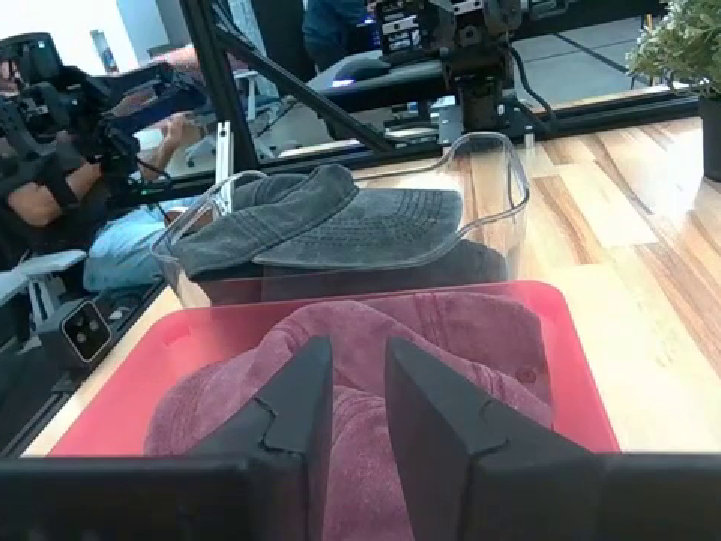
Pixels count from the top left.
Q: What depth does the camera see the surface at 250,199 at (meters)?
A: That's 0.336 meters.
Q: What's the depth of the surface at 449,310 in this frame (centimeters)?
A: It's roughly 24.8 centimeters from the lens.
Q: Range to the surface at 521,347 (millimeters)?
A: It's roughly 233 millimeters from the lens.
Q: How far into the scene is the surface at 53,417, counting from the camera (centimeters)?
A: I'd estimate 35.9 centimeters.
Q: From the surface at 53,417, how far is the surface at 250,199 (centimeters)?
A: That's roughly 23.4 centimeters.
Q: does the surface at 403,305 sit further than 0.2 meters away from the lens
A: yep
